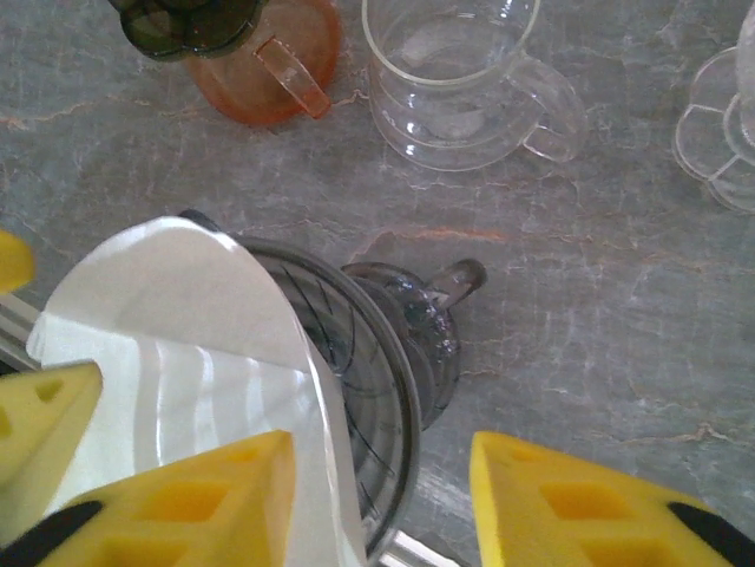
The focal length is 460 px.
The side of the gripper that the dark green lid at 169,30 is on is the left.
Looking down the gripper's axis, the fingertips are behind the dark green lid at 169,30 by 19.2 centimetres.
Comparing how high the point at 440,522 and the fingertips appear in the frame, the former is lower.
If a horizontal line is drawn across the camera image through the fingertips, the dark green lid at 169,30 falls above it.
